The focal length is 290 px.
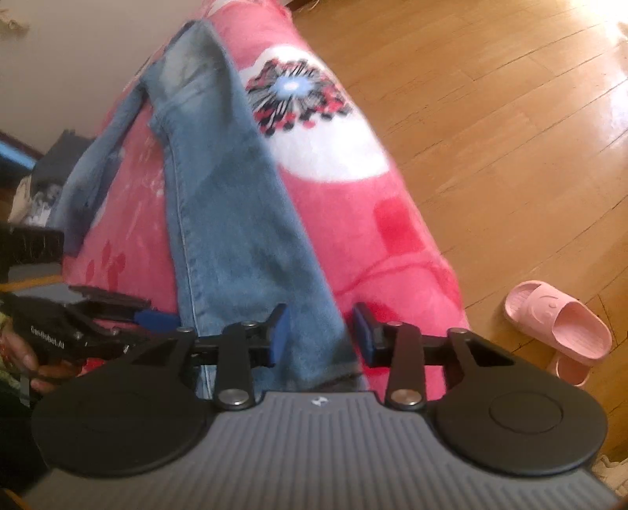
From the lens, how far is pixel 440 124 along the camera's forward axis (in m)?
0.71

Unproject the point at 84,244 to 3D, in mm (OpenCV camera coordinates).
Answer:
(-457, -11, 437)

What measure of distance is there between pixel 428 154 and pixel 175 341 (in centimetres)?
75.5

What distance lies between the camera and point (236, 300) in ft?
0.62

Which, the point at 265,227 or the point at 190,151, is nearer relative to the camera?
the point at 265,227

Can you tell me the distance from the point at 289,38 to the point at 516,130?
2.005 feet

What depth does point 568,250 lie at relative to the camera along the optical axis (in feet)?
1.53

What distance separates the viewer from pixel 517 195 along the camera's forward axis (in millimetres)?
559

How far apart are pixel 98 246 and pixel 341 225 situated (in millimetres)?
426

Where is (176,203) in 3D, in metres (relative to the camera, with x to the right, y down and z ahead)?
(-0.137, -0.045, 0.255)

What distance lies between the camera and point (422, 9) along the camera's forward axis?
0.87 metres

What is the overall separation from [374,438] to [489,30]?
121.3 centimetres

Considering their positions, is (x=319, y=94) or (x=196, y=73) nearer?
(x=319, y=94)

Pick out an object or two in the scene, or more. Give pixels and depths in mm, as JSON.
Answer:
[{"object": "wooden floor", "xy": [490, 117], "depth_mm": 636}, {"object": "red patterned blanket", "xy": [366, 220], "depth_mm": 185}]

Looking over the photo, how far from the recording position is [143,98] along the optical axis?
1.598ft

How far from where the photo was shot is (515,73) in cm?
61.9

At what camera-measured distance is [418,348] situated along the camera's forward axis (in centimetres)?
8.0
